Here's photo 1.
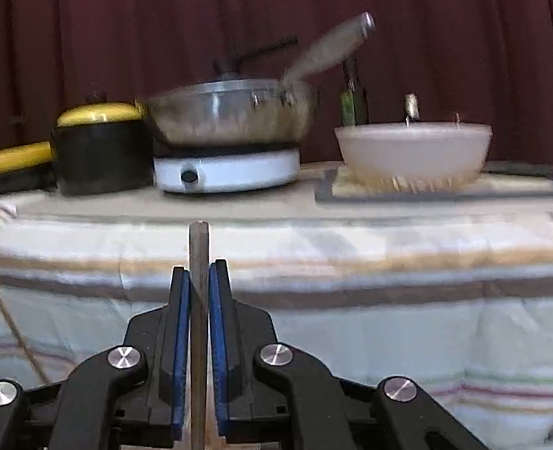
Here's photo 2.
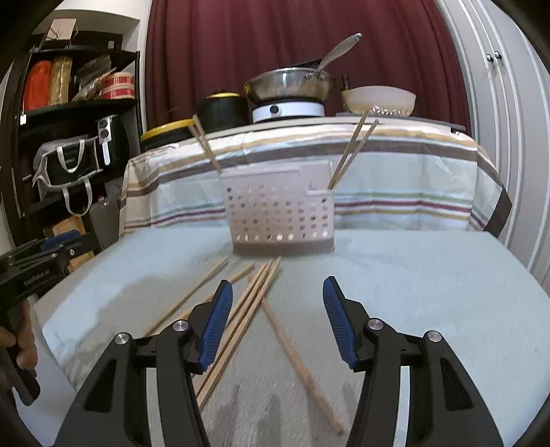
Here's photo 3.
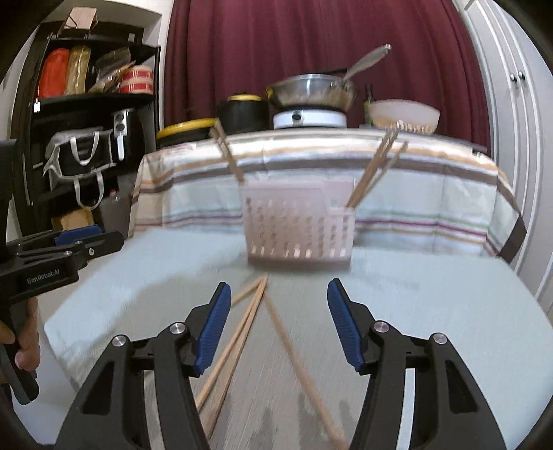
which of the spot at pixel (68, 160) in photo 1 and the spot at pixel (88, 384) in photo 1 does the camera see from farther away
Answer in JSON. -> {"result": "spot at pixel (68, 160) in photo 1"}
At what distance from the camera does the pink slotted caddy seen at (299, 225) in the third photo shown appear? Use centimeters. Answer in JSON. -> {"result_cm": 32.3}
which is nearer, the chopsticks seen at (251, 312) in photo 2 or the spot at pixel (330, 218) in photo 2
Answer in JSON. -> {"result": "chopsticks seen at (251, 312) in photo 2"}
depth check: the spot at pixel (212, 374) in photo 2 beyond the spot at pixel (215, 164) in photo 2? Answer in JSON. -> {"result": false}
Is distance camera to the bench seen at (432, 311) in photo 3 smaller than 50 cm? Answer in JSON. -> {"result": true}
